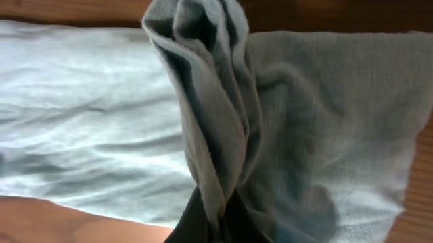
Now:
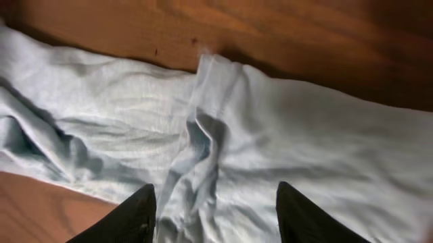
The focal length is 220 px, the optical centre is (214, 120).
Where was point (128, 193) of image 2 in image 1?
[45, 183]
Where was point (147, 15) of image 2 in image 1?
out of view
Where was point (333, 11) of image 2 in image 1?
out of view
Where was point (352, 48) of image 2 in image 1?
out of view
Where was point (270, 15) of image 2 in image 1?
out of view
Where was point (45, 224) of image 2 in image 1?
out of view
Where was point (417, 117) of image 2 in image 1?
[345, 33]
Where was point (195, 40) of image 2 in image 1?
out of view
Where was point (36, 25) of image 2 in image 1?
out of view
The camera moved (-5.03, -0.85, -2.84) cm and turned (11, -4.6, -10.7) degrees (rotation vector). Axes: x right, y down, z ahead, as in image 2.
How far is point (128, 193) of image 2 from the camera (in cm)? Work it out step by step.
In image 1: (45, 183)
Lens distortion: small
Without the rotation = (45, 183) rotated by (-11, 4.6, 10.7) degrees = (50, 194)
Shift in x = 50 - 128 = -78 px
Pixels from centre = 50 - 214 = -164 px
Depth = (focal length * move right - pixels from centre * move ahead) / shift = (220 * (-5.03) - (-164) * (-2.84)) / (-78) = (-1106.6 - 465.76) / (-78) = -1572.36 / (-78) = 20.2 cm
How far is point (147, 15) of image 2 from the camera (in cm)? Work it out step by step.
In image 1: out of view, so can't triangulate
Estimated depth ~ 20.4 cm
